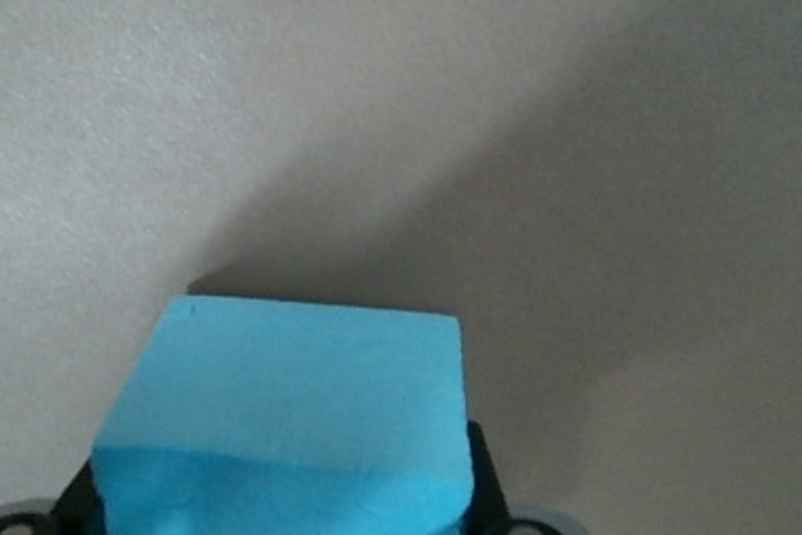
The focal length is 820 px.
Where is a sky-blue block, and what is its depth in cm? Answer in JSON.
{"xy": [282, 464], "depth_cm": 12.4}
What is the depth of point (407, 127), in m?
0.168
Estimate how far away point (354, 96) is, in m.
0.167
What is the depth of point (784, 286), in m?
0.171
